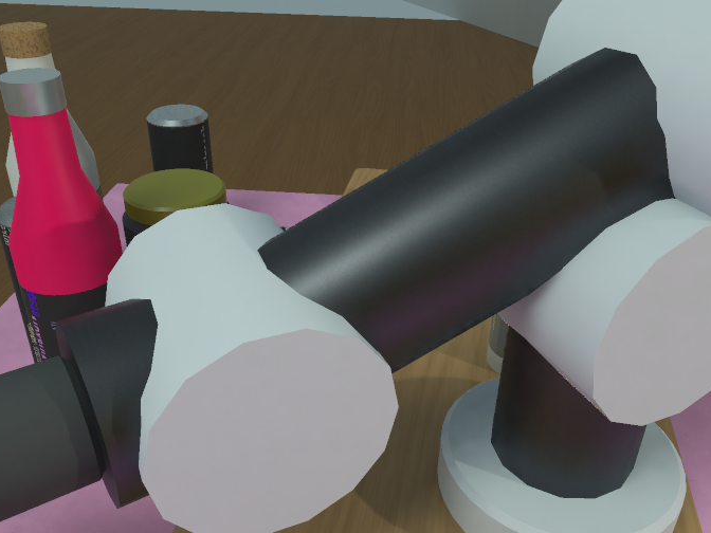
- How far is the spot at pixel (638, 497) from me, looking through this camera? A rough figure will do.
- 38 cm
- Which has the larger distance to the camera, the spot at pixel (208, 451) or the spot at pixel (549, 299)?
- the spot at pixel (549, 299)
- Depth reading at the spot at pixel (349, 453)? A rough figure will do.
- 30 cm
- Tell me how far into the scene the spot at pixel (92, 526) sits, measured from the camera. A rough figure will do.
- 40 cm
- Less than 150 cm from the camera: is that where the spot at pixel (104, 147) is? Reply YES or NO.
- NO
